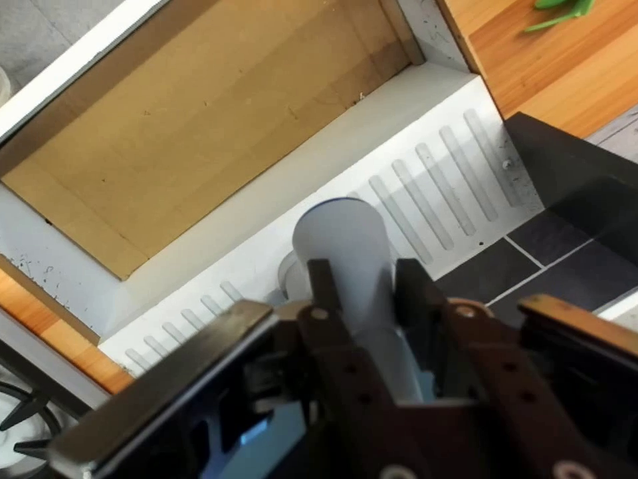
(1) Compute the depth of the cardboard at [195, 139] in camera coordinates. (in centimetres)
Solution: 39.6
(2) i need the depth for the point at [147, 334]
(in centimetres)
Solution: 35.8
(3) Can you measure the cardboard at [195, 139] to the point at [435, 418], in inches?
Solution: 13.7
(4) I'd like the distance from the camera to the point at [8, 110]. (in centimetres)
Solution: 29.0
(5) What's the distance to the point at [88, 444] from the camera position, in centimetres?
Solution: 8.0
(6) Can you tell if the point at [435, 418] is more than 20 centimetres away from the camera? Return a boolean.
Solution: false
